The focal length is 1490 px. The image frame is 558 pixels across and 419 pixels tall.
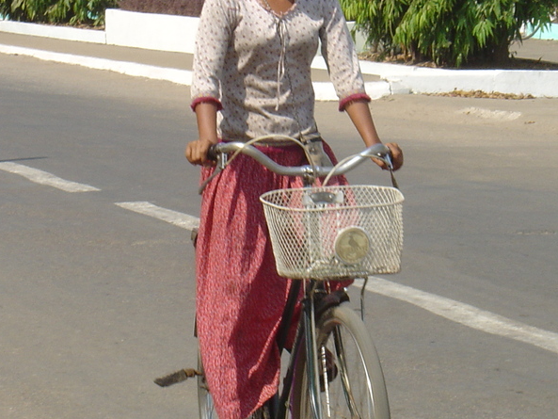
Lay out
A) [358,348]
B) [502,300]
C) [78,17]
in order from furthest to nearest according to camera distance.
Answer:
[78,17]
[502,300]
[358,348]

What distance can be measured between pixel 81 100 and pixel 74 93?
2.82 ft

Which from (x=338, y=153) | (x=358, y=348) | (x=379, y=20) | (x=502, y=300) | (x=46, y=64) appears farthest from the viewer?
(x=46, y=64)

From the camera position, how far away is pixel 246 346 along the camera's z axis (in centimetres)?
414

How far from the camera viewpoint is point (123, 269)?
7652 mm

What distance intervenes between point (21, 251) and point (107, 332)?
1904mm

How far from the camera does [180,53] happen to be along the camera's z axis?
22.6 metres

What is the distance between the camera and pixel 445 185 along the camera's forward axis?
1034cm

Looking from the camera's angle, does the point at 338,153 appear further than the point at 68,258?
Yes

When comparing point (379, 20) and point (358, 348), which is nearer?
point (358, 348)

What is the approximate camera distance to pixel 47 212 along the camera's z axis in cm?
934

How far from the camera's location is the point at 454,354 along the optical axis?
19.5 ft

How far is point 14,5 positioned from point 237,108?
86.0 feet

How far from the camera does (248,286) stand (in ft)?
13.4

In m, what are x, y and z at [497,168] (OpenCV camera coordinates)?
(1.65, -0.31, 11.25)

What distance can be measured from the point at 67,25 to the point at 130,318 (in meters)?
22.3

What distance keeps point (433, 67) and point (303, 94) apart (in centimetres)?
1392

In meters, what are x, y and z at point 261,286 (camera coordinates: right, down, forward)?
(-0.05, 0.21, 4.10)

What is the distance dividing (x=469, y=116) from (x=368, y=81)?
240 centimetres

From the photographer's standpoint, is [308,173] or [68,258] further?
[68,258]

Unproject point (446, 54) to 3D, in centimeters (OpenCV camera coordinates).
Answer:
(207, -192, 1834)

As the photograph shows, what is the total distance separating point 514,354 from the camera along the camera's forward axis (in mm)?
5931

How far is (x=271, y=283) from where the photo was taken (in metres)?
4.12
